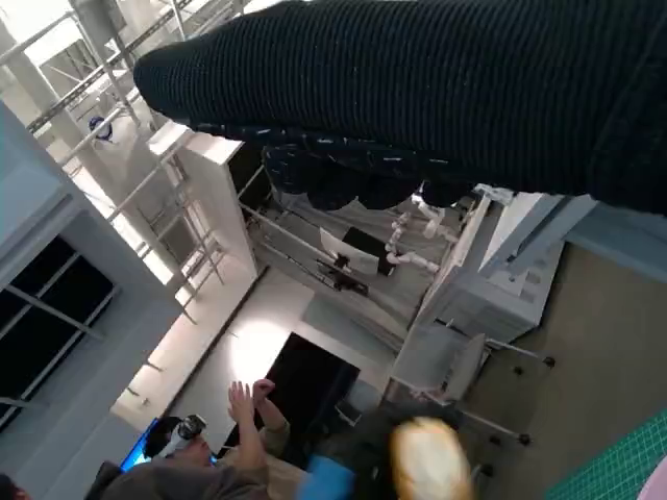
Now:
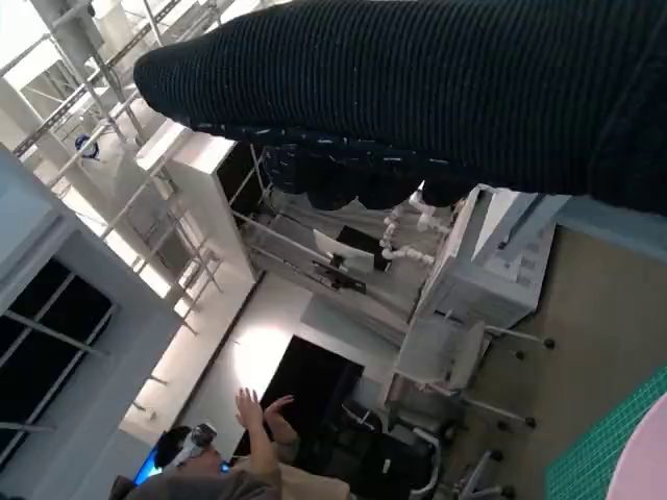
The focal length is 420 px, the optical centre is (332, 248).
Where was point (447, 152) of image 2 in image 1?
on the gripper
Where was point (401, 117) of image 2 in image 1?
on the gripper
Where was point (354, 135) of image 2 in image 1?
on the gripper
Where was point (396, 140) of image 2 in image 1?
on the gripper
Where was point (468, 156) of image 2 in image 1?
on the gripper
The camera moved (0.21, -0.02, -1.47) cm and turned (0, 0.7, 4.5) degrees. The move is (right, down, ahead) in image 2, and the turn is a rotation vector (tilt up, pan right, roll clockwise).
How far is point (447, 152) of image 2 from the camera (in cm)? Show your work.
Same point in image 1: it moves with the camera, so can't triangulate
Depth by eye ≈ 6.7 cm
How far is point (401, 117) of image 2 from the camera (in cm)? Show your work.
Same point in image 1: it moves with the camera, so can't triangulate
Depth by eye ≈ 6.7 cm
